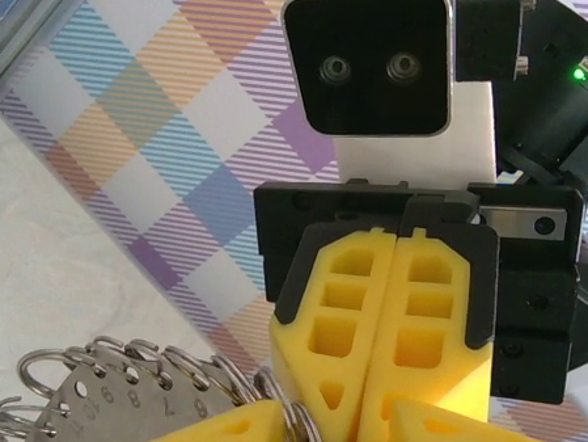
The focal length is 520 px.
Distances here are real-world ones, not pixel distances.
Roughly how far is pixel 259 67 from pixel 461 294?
1.893 feet

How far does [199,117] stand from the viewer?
0.69 m

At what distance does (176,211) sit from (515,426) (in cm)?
58.5

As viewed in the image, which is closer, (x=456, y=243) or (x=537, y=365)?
(x=456, y=243)

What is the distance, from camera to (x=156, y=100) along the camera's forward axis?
697mm

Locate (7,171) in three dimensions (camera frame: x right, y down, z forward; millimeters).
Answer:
(-340, -59, 634)

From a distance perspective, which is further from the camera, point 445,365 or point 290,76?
point 290,76

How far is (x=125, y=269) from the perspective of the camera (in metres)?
0.68

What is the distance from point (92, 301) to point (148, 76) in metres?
0.29

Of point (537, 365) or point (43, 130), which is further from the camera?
point (43, 130)

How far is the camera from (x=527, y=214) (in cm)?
15.0

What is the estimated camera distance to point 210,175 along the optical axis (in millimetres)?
714

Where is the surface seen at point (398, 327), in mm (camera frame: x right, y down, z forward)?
(23, 23, 111)

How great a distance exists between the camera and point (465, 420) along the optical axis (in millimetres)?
77

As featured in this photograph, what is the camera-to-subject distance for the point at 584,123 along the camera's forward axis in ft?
0.66

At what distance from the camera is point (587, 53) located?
0.19 meters

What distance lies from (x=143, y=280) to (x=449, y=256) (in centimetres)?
62.4
